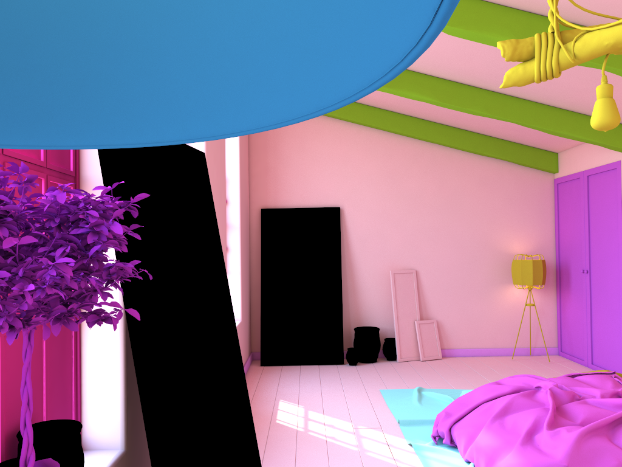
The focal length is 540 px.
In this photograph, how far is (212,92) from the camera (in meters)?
0.44

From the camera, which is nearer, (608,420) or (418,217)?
(608,420)

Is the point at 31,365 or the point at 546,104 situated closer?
the point at 31,365

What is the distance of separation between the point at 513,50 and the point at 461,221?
19.3ft

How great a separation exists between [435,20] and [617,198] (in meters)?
7.10

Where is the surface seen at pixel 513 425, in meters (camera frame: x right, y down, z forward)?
(1.46, 1.34, 3.88)

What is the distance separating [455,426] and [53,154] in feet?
11.6

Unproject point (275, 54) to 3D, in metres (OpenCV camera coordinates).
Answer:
(-0.03, -0.14, 0.40)

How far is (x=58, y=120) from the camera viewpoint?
1.56 feet

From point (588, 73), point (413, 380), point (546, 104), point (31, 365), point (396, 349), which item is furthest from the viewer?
point (396, 349)

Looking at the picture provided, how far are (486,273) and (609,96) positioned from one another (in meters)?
6.11

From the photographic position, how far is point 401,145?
7905 mm

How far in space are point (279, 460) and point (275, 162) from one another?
4.74 meters

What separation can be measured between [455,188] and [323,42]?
7866mm

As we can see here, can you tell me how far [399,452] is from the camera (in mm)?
4225

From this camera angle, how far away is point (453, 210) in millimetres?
7897

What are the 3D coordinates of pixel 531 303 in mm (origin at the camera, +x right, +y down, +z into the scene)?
(3097, 899, 7576)

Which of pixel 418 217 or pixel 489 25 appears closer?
pixel 489 25

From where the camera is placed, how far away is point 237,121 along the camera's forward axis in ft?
1.42

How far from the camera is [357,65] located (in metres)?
0.32

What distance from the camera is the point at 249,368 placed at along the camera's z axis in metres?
7.25

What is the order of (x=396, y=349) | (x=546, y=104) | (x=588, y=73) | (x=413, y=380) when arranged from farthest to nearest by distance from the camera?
(x=396, y=349) > (x=413, y=380) > (x=546, y=104) > (x=588, y=73)

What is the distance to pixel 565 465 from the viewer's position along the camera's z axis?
3257mm
